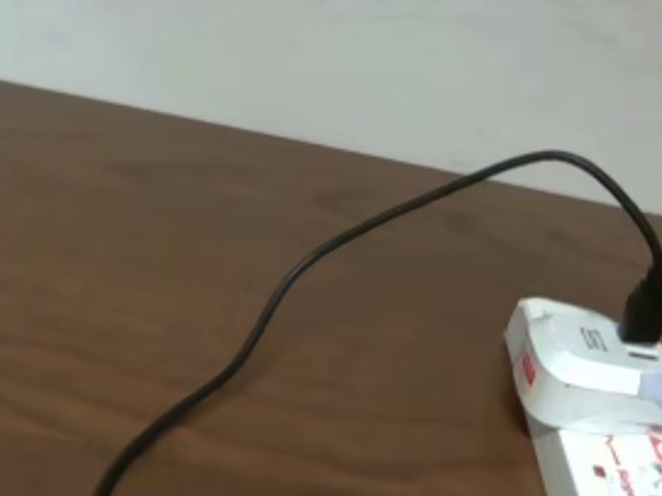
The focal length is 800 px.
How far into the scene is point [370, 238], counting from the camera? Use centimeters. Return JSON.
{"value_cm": 51.0}
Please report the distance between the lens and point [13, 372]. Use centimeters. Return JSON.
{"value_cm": 33.9}
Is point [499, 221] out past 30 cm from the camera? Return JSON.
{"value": true}
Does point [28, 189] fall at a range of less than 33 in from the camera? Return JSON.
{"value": true}
